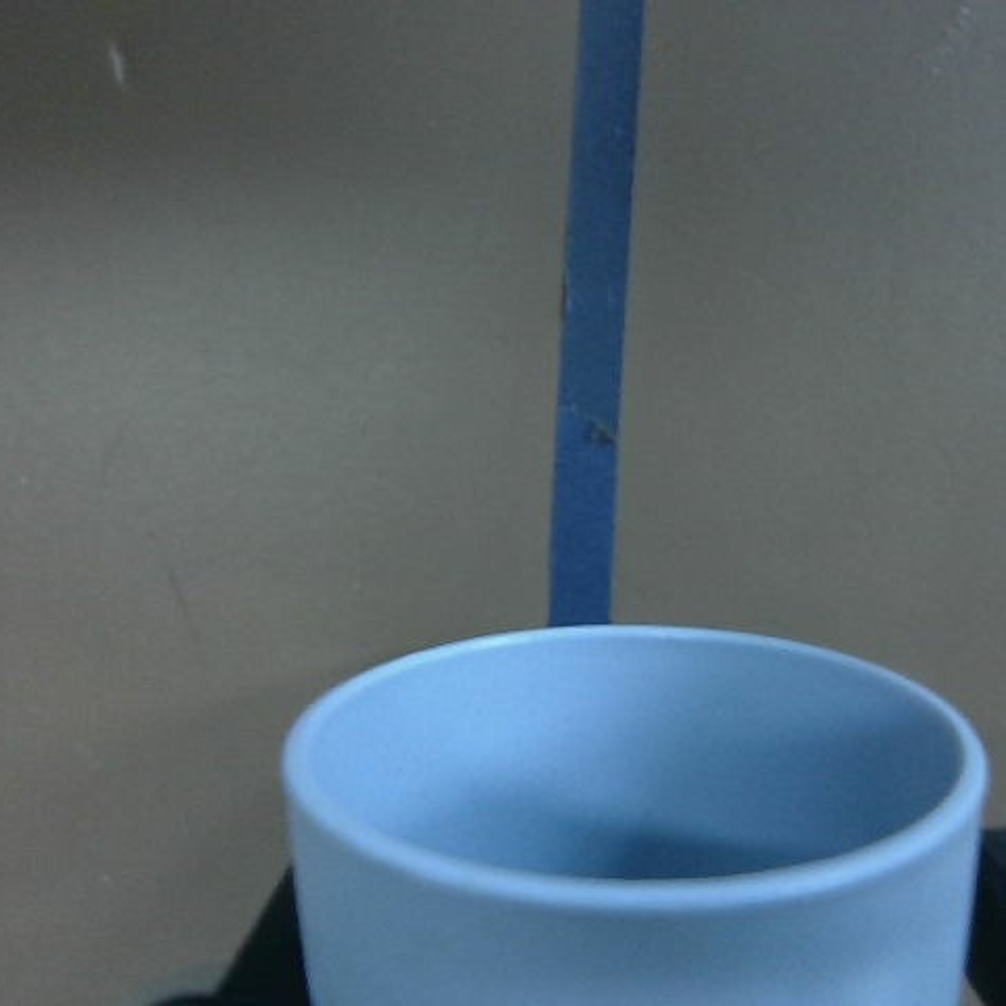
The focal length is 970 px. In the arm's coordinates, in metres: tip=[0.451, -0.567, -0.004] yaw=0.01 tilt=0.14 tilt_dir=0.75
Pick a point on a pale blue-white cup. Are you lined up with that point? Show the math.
Pale blue-white cup: pixel (604, 816)
Spot straight below the gripper: (651, 856)
Gap right in the picture ≈ -0.010 m
Gap up in the picture ≈ 0.011 m
Picture right, in the arm's axes = (cos(yaw), sin(yaw)) = (cos(0.01), sin(0.01)) = (1.000, 0.010)
Picture up, in the arm's axes = (-sin(yaw), cos(yaw)) = (-0.010, 1.000)
Move = gap right · picture right + gap up · picture up = -0.010 · (1.000, 0.010) + 0.011 · (-0.010, 1.000) = (-0.010, 0.011) m
Target = tip + move = (0.451, -0.567) + (-0.010, 0.011) = (0.441, -0.556) m
Distance to move = √((-0.010)² + 0.011²) = 0.015 m
Lined up (within 0.02 m)? 0.015 < 0.02, so yes
